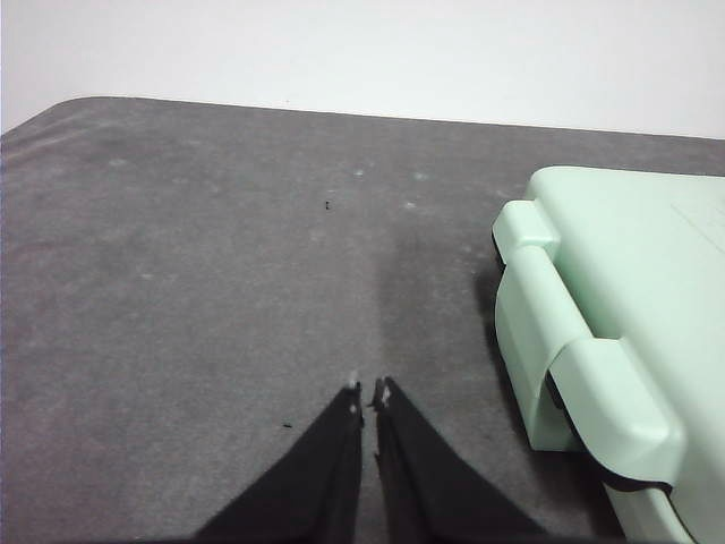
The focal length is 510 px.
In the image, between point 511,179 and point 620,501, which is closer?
point 620,501

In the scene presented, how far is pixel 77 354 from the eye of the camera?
0.918 ft

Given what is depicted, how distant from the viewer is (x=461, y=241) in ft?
1.378

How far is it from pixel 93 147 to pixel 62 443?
0.379m

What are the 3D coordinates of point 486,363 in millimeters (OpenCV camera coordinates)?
(67, 53, 300)

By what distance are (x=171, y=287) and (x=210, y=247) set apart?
5.3cm

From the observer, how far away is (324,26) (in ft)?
2.055

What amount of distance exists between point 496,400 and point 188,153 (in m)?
0.404

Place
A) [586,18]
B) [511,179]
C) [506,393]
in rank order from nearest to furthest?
[506,393] < [511,179] < [586,18]

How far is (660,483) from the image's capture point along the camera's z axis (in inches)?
6.72

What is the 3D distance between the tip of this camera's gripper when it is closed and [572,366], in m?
0.107

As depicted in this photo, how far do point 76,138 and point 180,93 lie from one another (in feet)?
0.561

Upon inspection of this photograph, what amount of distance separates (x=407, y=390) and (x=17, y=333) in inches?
8.65

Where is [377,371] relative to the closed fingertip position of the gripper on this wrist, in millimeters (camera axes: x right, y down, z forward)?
(3, 26, 164)

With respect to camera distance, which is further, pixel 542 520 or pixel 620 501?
pixel 542 520

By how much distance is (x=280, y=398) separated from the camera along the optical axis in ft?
0.871

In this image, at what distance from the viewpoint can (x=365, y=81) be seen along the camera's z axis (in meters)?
0.666

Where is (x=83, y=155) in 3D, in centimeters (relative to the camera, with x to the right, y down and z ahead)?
(-27.9, -11.3, 50.2)

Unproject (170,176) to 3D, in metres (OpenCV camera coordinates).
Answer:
(-0.186, -0.089, 0.478)

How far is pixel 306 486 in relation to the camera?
7.7cm

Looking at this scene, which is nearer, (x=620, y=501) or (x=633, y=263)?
(x=620, y=501)

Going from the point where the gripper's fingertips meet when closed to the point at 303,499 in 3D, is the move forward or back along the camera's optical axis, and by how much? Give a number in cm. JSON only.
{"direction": "back", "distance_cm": 4.9}

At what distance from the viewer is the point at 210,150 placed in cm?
54.1

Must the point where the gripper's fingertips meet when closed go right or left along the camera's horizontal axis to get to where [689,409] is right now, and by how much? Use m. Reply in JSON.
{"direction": "right", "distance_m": 0.101}

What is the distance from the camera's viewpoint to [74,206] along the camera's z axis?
0.415 m

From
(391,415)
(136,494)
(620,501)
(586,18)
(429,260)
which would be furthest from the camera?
(586,18)

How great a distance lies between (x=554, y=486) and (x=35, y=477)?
22.6cm
